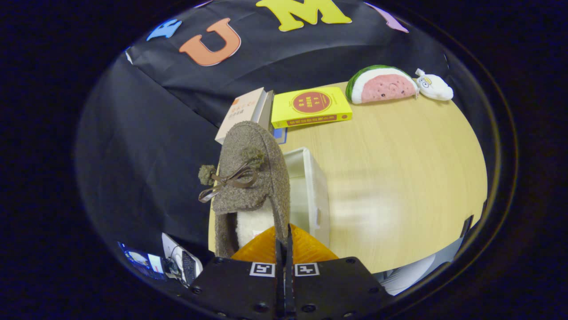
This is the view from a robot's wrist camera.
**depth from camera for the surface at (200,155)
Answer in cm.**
Its depth is about 86.5 centimeters.

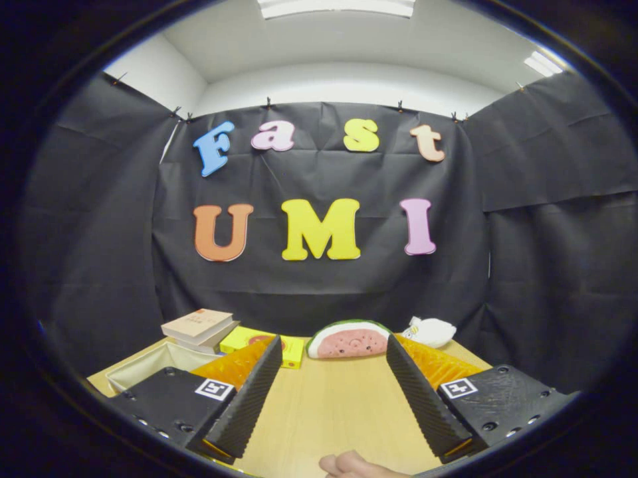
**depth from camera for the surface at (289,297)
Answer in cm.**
Its depth is about 94.8 centimeters.

